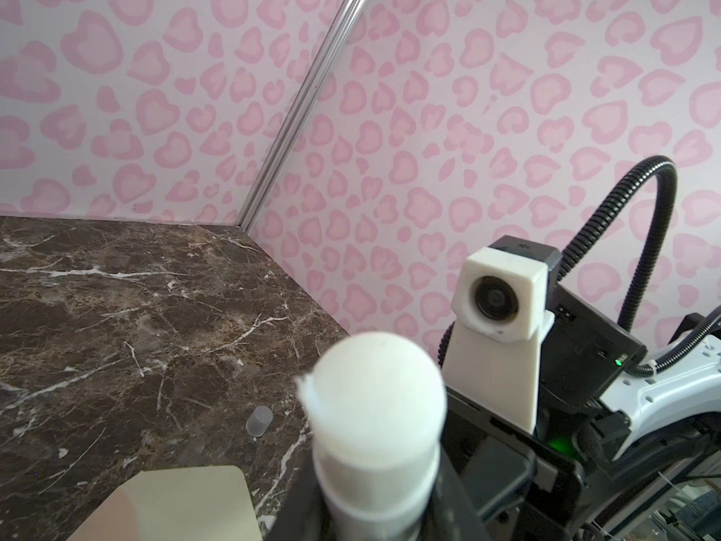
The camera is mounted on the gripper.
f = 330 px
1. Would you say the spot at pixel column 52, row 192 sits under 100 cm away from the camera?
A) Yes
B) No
A)
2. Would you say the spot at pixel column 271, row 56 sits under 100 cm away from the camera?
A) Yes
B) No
A)
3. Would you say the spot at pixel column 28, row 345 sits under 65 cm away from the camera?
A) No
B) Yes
B)
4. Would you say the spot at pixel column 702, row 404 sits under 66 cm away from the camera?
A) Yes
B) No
A)
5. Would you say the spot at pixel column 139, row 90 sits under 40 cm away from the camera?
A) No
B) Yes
A)
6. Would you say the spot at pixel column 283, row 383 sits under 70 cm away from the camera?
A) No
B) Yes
B)
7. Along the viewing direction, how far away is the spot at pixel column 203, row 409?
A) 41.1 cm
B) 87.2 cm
A)
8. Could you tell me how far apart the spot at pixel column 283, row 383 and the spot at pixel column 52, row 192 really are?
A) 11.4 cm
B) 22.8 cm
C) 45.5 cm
C)
